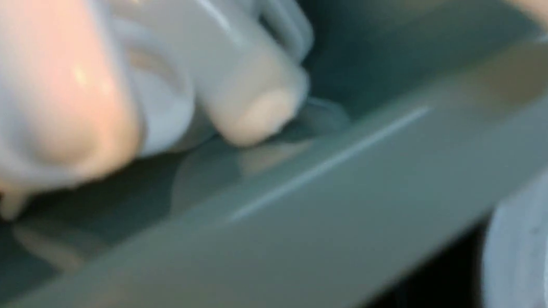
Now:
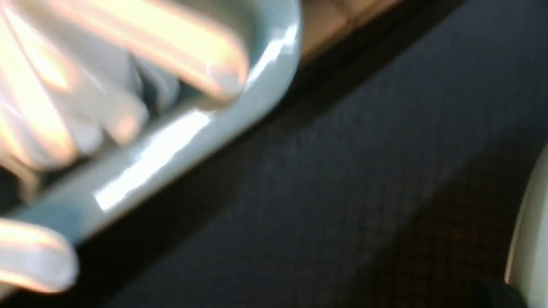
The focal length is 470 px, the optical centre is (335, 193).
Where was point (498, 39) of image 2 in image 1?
out of view
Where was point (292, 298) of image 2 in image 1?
out of view
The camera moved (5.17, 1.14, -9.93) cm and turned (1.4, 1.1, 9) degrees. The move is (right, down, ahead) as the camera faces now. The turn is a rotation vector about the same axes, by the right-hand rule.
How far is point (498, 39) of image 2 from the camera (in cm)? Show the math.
Match in image 1: out of view, so can't triangulate
Depth ≈ 29.0 cm
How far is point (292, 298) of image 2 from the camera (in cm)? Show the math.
Match in image 1: out of view, so can't triangulate
Depth ≈ 23.1 cm
